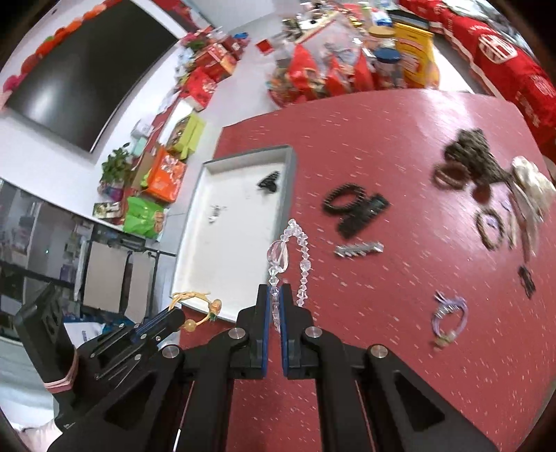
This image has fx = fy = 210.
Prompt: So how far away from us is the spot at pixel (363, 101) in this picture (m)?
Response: Estimated at 0.329 metres.

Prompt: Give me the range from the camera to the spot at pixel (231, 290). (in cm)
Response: Roughly 34.3 centimetres.

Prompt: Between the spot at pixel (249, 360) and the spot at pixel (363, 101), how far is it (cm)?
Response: Looks like 44.7 centimetres.

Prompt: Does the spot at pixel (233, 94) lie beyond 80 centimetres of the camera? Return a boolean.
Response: True

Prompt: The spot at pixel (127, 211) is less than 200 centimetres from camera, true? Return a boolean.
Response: True

